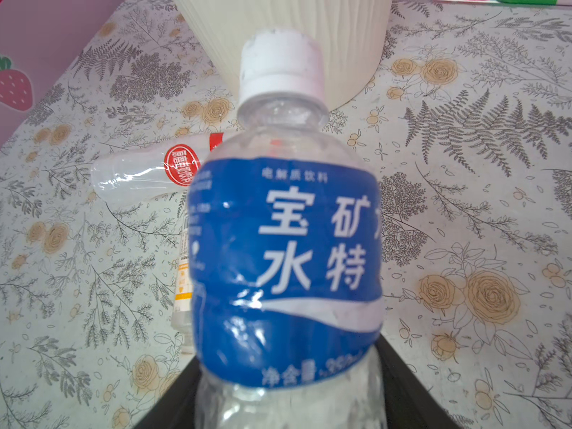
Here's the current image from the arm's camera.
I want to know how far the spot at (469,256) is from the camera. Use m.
About 0.206 m

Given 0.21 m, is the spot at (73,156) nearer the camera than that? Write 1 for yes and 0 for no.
0

